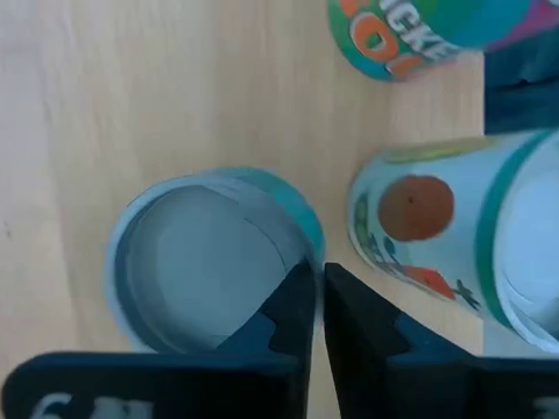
Which way must you shift to be aligned with the can @ (209, 258): left or right? Answer: Left.
